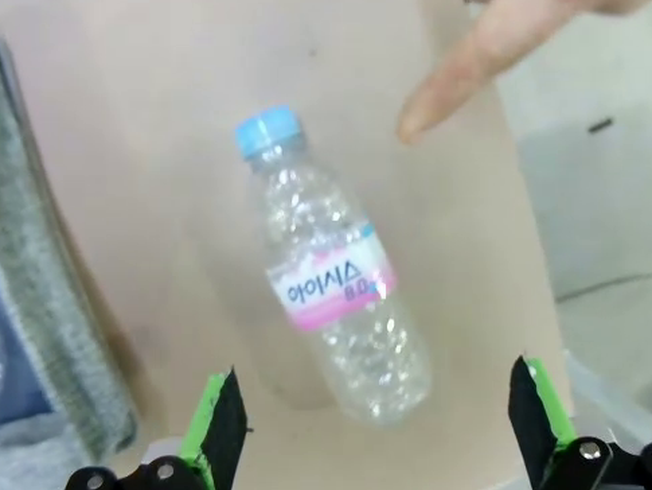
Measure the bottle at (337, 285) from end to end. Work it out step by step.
Actual span ≈ 16.7 cm
Opposite edges: (253, 117), (403, 417)
Span in the image = √((403 - 253)² + (417 - 117)²) = 335 px
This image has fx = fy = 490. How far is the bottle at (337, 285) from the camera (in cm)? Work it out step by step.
Distance from the camera = focal length · actual span / span in the image = 490 · 16.7 / 335 = 24.4 cm
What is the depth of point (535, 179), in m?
1.170
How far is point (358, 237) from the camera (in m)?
0.229
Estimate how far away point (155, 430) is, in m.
0.277
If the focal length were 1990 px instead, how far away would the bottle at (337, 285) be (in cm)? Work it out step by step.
Distance from the camera = focal length · actual span / span in the image = 1990 · 16.7 / 335 = 99.2 cm
